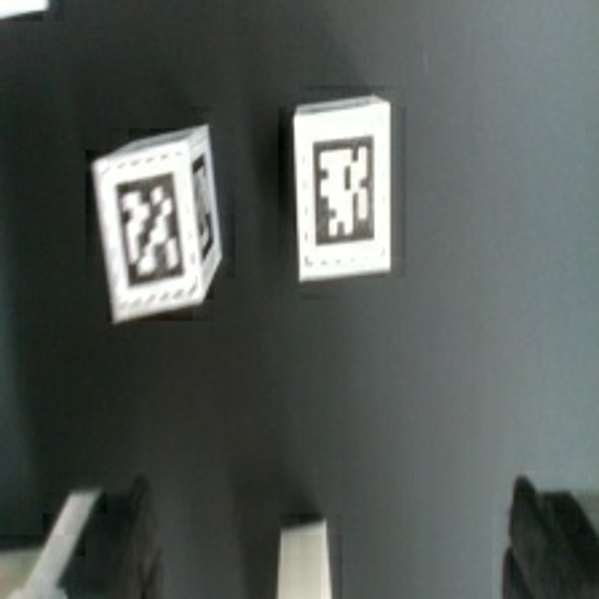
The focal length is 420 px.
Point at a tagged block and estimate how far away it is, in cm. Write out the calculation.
Location: (340, 148)
Edge pixels: (298, 188), (389, 188)
Apparent size = 389 - 298 = 91 px
Physical size ≈ 3.0 cm
Depth = focal length * physical size / apparent size = 420 * 3.0 / 91 = 13.8 cm
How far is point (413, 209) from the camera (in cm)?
17.0
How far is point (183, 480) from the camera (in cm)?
18.9
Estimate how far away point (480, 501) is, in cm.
19.0
